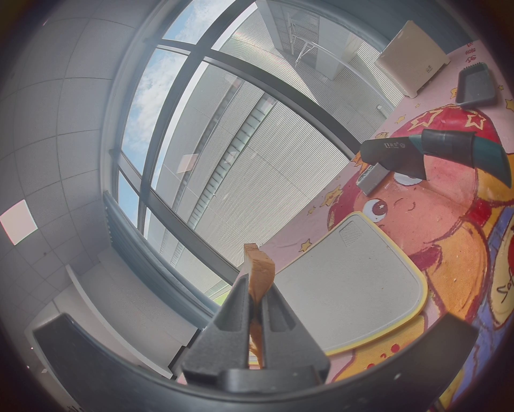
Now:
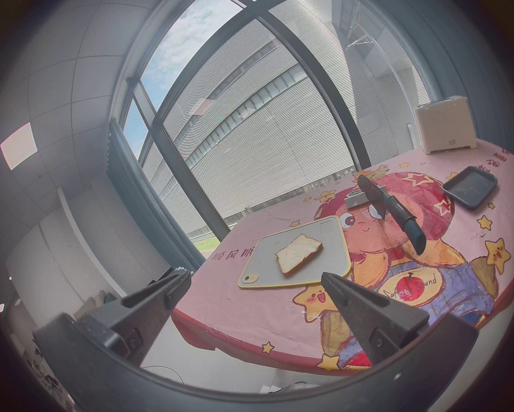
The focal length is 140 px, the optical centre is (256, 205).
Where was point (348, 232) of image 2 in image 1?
[387, 225]
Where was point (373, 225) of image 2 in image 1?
[418, 195]
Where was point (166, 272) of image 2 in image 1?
[195, 335]
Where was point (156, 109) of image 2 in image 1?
[141, 174]
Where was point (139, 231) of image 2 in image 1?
[156, 300]
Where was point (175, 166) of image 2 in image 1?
[174, 227]
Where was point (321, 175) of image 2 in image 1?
[322, 186]
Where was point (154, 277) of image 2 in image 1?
[182, 342]
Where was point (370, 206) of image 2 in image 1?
[395, 175]
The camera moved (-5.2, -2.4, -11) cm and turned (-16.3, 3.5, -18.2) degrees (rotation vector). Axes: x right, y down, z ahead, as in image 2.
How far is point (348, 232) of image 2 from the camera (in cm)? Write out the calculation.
In image 1: (387, 225)
Lens distortion: too large to triangulate
Depth ≈ 25.5 cm
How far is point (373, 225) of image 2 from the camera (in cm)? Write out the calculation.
In image 1: (418, 195)
Lens distortion: too large to triangulate
Depth ≈ 22.5 cm
